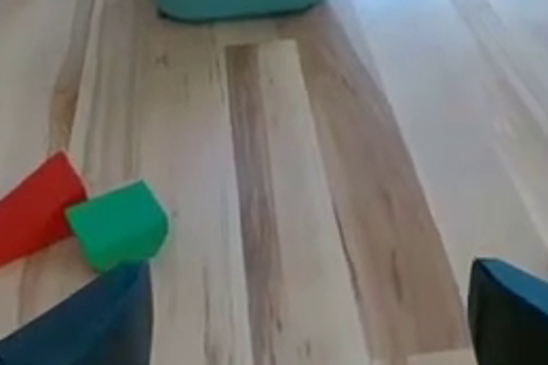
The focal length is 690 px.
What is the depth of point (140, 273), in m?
0.102
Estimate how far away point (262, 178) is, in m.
0.344
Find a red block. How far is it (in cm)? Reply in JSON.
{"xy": [17, 228], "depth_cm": 31.1}
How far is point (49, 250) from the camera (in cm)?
31.5
